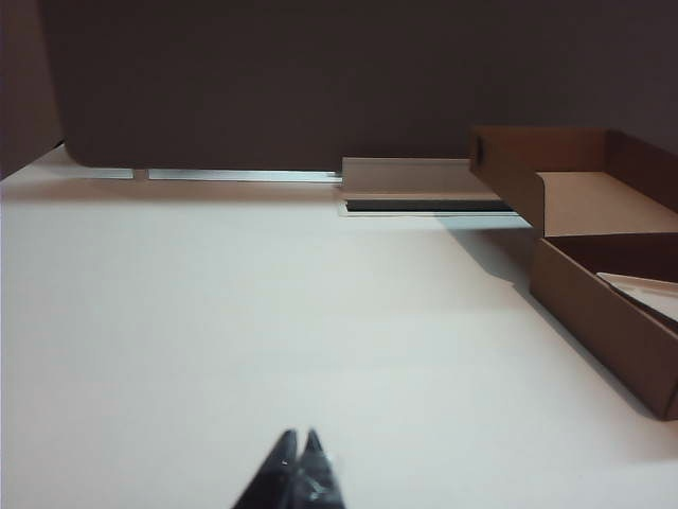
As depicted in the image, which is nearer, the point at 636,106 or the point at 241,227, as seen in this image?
the point at 241,227

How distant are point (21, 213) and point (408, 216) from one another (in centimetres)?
50.8

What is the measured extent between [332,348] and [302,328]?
38mm

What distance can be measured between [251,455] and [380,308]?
0.198m

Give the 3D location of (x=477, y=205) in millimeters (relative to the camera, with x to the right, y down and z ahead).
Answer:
(196, -77, 730)

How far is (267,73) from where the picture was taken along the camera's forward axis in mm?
709

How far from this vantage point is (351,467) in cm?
29.5

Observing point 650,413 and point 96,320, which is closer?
point 650,413

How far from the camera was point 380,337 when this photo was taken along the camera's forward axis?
1.360ft

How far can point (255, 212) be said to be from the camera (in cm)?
66.3

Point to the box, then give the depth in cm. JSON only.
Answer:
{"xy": [604, 319], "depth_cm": 39.0}

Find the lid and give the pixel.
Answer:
(647, 293)

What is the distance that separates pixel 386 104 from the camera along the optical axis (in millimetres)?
744

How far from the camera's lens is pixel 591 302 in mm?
406

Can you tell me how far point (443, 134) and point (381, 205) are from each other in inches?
6.66

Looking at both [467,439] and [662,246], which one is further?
[662,246]

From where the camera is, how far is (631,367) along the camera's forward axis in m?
0.364

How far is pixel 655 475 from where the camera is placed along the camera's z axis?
11.81 inches

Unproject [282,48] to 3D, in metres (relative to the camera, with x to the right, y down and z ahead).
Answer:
(-0.094, -0.298, 0.694)
